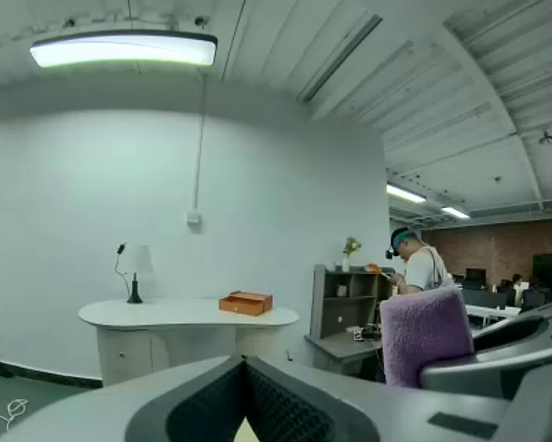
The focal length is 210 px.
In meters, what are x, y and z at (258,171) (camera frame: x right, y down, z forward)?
(-0.138, -0.401, 1.679)

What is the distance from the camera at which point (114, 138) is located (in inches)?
50.34

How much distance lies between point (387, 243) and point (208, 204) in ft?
5.987

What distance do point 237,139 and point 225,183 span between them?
0.404m

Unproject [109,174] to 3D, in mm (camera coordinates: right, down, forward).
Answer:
(-1176, -386, 1227)

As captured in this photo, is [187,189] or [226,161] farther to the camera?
[226,161]

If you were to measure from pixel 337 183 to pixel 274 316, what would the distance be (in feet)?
4.562

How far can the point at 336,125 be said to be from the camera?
6.989 feet

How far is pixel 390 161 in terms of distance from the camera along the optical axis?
9.930ft

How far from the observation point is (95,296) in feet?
3.426

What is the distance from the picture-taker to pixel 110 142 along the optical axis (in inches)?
49.70

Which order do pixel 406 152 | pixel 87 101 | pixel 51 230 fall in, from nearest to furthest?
pixel 51 230
pixel 87 101
pixel 406 152

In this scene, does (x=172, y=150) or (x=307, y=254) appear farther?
(x=307, y=254)

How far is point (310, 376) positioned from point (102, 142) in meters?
1.874

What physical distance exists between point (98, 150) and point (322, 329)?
226.8 centimetres

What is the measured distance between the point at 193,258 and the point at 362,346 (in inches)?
56.53

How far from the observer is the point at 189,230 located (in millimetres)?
1391

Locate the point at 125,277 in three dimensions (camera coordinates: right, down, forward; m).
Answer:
(-1.013, 0.360, 1.152)

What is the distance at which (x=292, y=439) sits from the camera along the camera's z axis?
5.2 cm

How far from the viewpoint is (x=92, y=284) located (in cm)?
105.2

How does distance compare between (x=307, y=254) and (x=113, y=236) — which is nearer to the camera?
(x=113, y=236)

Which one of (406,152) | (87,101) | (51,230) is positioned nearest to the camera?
(51,230)

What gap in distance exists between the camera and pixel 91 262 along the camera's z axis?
42.39 inches
